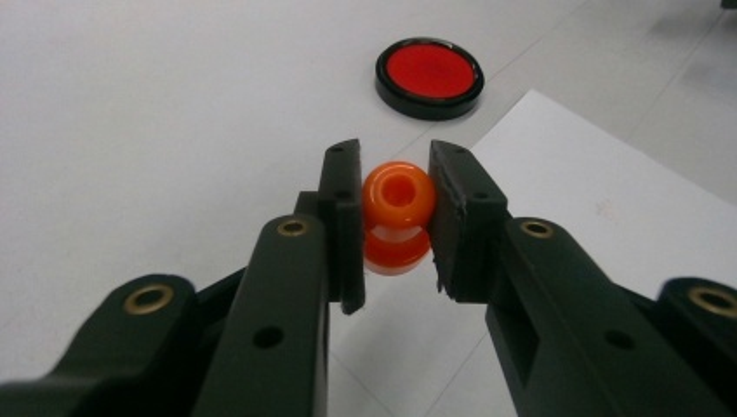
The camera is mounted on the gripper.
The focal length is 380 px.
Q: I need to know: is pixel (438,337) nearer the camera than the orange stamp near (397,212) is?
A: no
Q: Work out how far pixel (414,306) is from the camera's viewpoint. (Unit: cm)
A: 16.2 cm from the camera.
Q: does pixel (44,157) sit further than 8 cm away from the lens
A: yes
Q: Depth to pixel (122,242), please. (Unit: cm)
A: About 17.0 cm.
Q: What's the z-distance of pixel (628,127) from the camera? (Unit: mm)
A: That's 237 mm.
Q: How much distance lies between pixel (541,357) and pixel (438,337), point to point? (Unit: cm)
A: Approximately 9.9 cm.
